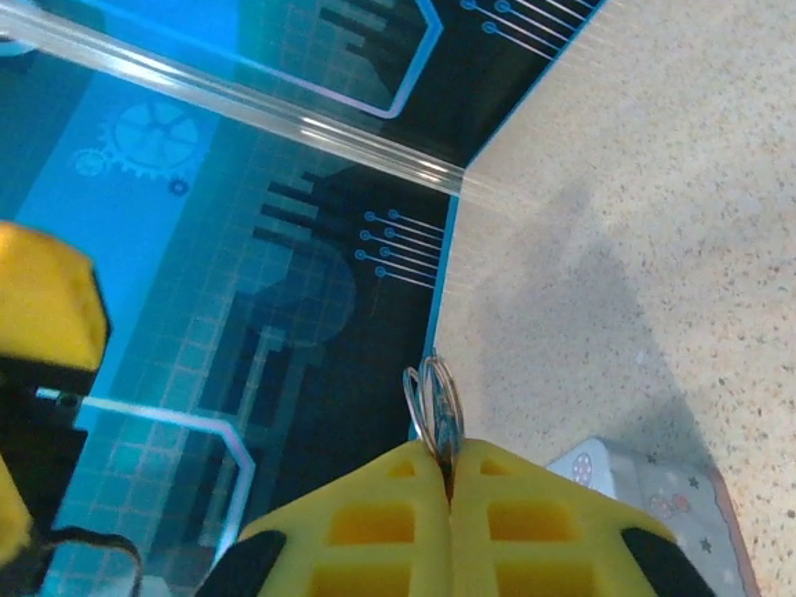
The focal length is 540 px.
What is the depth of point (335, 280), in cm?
86.5
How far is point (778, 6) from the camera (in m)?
0.340
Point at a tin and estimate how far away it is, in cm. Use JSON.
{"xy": [649, 487], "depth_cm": 25.1}
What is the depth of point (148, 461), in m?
0.692
